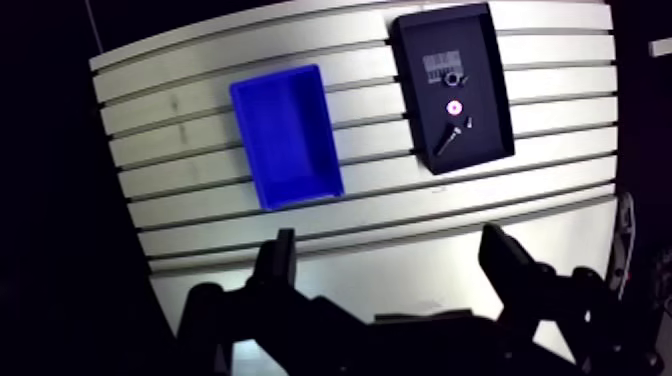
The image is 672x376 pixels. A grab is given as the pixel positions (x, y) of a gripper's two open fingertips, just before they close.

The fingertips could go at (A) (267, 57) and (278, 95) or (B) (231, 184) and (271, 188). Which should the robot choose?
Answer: A

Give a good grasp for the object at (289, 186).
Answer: [[231, 141], [274, 144]]

